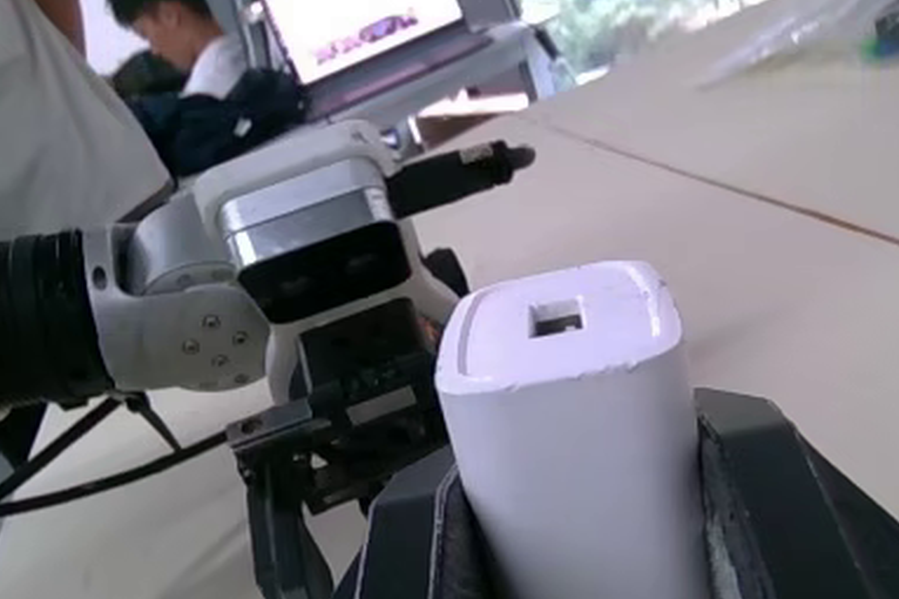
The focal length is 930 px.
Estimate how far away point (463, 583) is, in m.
0.08
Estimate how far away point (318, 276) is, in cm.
23.1
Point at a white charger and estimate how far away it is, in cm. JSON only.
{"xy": [562, 381], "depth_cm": 7.7}
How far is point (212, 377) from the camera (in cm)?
31.3
